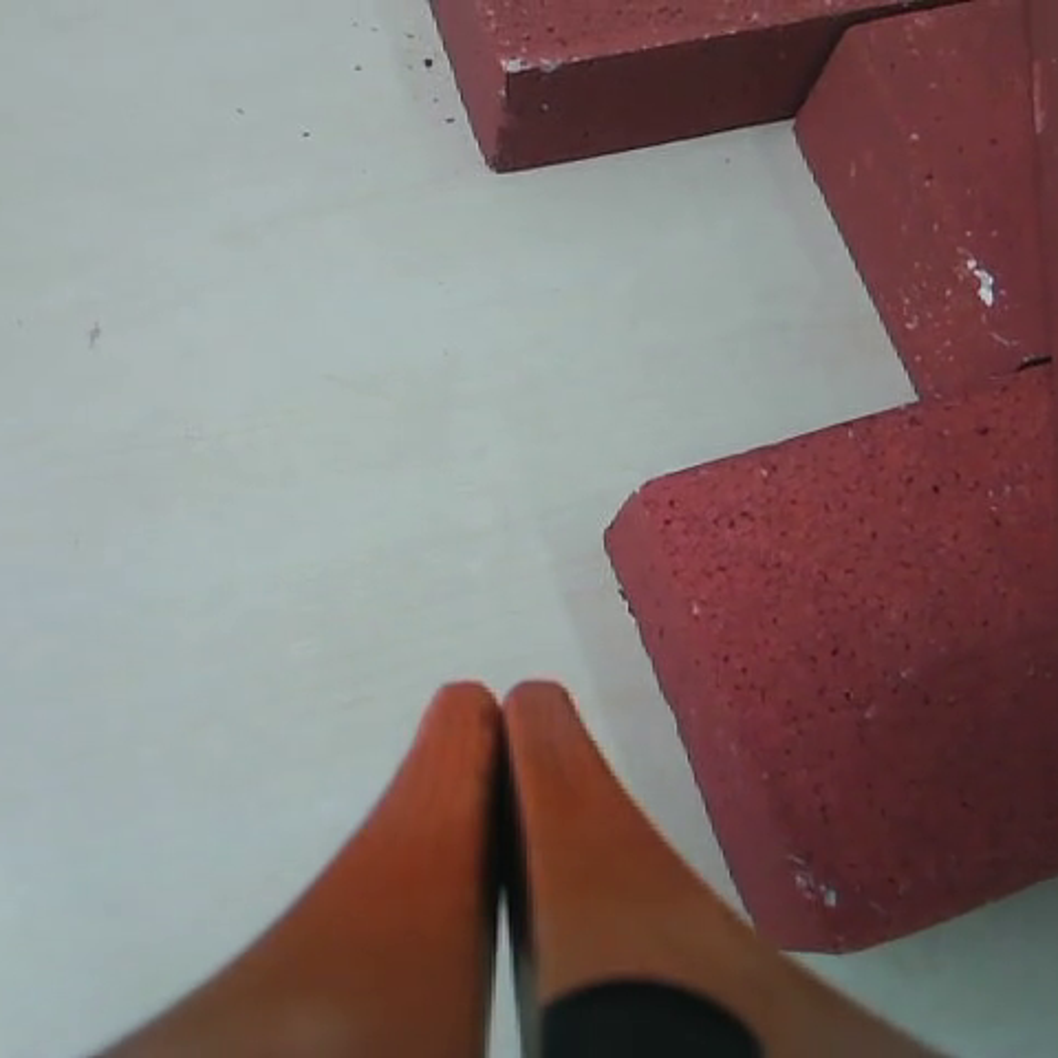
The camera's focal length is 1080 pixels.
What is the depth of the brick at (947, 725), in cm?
25.7
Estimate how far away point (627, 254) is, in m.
0.36
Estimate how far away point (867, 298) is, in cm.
36.3
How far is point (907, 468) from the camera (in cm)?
28.8
